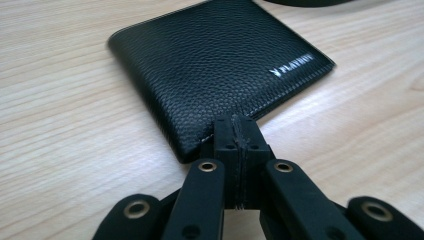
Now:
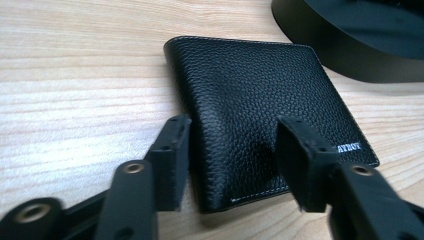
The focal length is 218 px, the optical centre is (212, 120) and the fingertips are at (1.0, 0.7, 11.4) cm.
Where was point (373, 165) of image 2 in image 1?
[327, 67]
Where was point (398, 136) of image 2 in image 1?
[363, 47]
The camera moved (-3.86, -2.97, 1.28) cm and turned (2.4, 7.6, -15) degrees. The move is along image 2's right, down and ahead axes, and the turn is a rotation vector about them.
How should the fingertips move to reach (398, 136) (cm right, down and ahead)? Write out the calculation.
Match in image 1: (363, 47)
Lens distortion: small
With the camera's turn undone = (363, 47) rotated by (-2.4, -7.6, 15) degrees = (334, 96)
Parallax in x = 334 - 398 = -64 px
Pixels from centre = 334 - 212 = 122 px
Depth = (focal length · move right - pixels from centre · move ahead) / parallax = (218 · (-3.86) - 122 · 1.28) / (-64) = (-841.48 - 156.16) / (-64) = -997.64 / (-64) = 15.6 cm
Right of the camera ≈ 13.5 cm
Down from the camera ≈ 1.2 cm
From the fingertips = (right, down, depth) - fingertips = (13.5, 1.2, 15.6) - (1.0, 0.7, 11.4) = (12.5, 0.5, 4.2) cm
Between the fingers? no
